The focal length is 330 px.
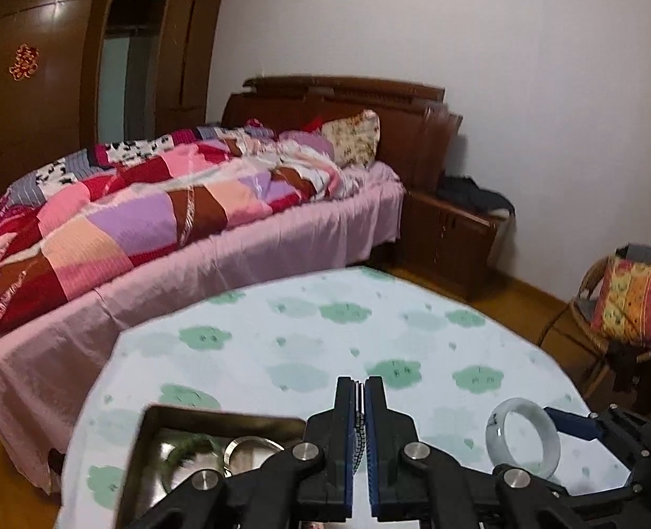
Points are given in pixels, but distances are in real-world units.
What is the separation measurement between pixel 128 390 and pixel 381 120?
6.033 feet

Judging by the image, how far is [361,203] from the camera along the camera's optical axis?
1437mm

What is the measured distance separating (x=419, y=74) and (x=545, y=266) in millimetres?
1389

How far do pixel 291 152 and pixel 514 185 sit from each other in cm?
121.6

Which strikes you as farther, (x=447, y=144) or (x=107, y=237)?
(x=447, y=144)

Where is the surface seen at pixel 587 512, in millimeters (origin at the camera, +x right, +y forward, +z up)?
(131, 86, -122)

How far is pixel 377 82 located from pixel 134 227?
5.429ft

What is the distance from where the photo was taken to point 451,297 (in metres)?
1.597

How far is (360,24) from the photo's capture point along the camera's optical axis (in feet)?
5.989

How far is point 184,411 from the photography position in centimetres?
23.5

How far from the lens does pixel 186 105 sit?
2912 millimetres

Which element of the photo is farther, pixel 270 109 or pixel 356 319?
pixel 270 109

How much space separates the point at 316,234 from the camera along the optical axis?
121.1cm

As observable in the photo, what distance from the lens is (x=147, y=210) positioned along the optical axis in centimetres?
81.7

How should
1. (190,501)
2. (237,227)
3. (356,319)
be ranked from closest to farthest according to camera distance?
(190,501) < (356,319) < (237,227)

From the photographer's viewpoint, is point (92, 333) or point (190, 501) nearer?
point (190, 501)

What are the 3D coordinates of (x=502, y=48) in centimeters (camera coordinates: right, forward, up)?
(94.3, 134.6, 127.3)

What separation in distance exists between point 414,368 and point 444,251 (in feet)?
4.380

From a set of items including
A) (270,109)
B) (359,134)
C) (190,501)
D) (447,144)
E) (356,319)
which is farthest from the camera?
(270,109)

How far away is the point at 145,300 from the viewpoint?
73.2 cm

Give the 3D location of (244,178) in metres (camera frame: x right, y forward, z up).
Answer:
(-0.306, 1.173, 0.328)

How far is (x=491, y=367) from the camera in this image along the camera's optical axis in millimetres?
361

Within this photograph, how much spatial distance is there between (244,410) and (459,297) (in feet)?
4.994
